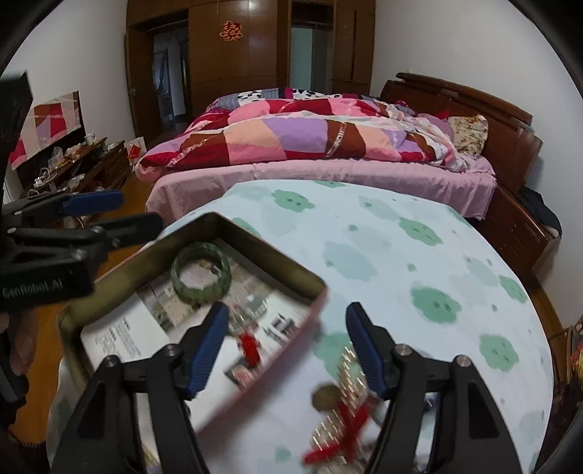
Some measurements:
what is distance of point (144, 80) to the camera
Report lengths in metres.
Close to 2.144 metres.
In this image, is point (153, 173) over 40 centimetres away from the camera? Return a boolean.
true
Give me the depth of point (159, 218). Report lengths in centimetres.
That's 12.1 centimetres.
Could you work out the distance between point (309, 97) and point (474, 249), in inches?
I get 76.2 inches.
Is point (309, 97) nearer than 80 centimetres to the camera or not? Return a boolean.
false
